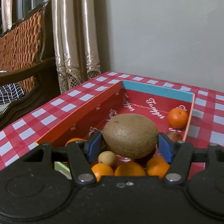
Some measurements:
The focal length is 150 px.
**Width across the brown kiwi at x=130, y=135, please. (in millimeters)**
49 mm

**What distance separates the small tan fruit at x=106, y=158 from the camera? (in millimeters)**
183 mm

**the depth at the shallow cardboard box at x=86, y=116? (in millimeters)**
251 mm

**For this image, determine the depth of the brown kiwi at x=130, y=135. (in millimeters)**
119 mm

